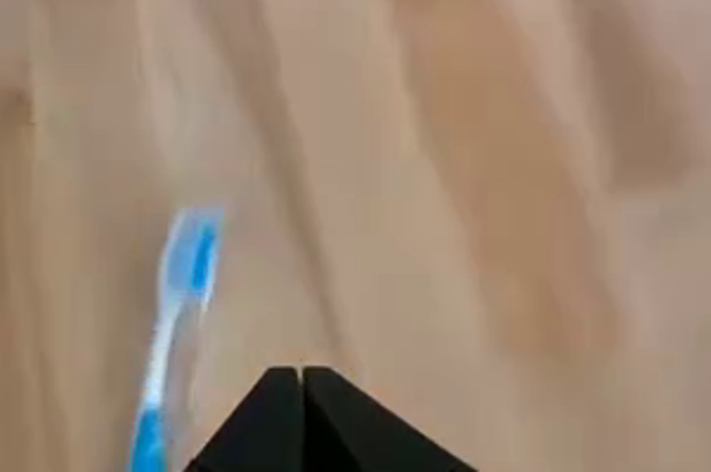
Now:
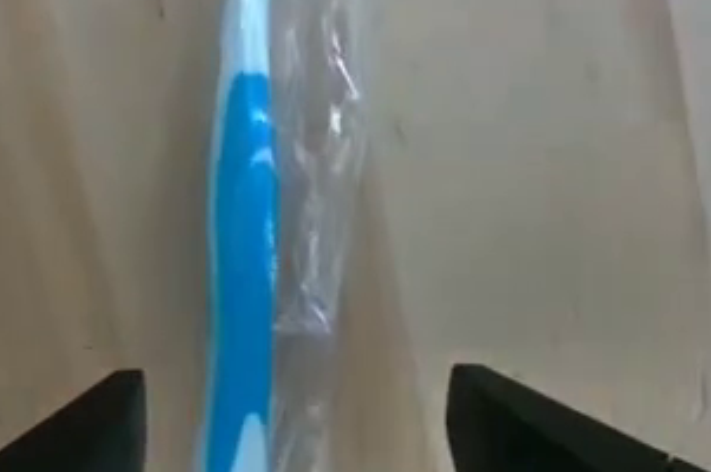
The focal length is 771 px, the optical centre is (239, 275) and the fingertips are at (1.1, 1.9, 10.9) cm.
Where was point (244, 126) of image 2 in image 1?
[147, 433]
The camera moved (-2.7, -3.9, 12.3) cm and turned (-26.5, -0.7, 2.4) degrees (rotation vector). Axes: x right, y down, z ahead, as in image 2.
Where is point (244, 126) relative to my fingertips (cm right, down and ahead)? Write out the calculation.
Match in image 1: (147, 433)
Lens distortion: small
Corrected for the turn = (147, 433) rotated by (26.5, 0.7, -2.4) degrees = (155, 73)
Shift in x = 155 − 244 = -89 px
Pixels from centre = 155 − 239 = -84 px
Depth = (focal length × move right − pixels from centre × move ahead) ÷ shift = (771 × (-2.7) − (-84) × 12.3) ÷ (-89) = (-2081.7 − (-1033.2)) ÷ (-89) = -1048.5 ÷ (-89) = 11.8 cm
Right of the camera = (x − centre x) × depth ÷ focal length = (244 − 239) × 11.8 ÷ 771 = 0.1 cm
Down from the camera = (y − centre y) × depth ÷ focal length = (126 − 275) × 11.8 ÷ 771 = -2.3 cm
From the fingertips = (right, down, depth) − fingertips = (0.1, -2.3, 11.8) − (1.1, 1.9, 10.9) = (-1.0, -4.2, 0.9) cm
Would closing now pinch that exact spot? no
